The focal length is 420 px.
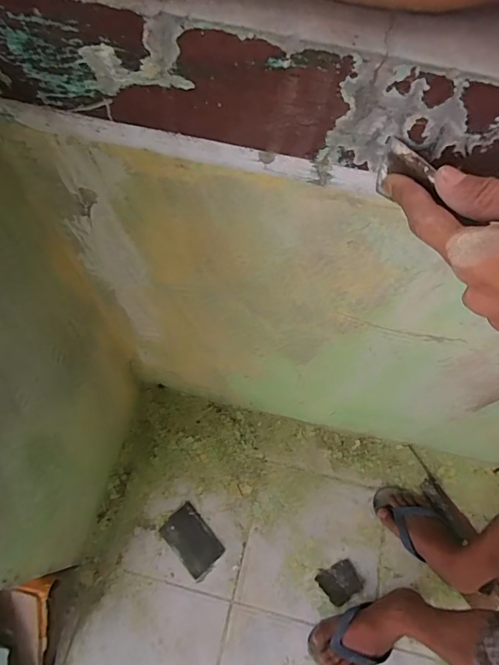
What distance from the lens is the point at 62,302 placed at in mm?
566

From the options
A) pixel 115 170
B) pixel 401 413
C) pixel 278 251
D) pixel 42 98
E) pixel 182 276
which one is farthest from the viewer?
pixel 401 413

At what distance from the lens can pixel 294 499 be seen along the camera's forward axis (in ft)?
3.211

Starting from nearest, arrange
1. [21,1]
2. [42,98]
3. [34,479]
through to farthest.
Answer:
[21,1], [42,98], [34,479]

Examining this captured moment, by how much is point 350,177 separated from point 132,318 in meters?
0.503

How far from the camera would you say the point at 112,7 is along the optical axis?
22.5cm

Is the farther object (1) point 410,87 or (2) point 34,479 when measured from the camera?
(2) point 34,479

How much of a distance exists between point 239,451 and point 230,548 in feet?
0.686

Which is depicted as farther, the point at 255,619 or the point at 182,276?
the point at 255,619

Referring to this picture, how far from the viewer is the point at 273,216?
1.355ft

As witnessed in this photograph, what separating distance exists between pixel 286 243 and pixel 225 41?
232mm

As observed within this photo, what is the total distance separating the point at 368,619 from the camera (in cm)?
82.4

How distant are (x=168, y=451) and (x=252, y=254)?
0.679m

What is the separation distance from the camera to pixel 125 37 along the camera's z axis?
237 millimetres

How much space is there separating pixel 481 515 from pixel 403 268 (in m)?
0.812

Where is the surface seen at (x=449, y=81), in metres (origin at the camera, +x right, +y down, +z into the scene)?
(0.106, -0.134, 0.224)

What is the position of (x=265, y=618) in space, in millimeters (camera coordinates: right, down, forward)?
(32, 597, 874)

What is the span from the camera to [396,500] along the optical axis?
0.964 meters

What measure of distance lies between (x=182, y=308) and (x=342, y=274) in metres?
0.260

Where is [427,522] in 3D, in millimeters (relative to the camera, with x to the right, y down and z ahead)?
(396, 423, 933)

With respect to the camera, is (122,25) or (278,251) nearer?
(122,25)

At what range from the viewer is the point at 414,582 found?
2.994 ft

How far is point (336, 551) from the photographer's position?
93.4cm
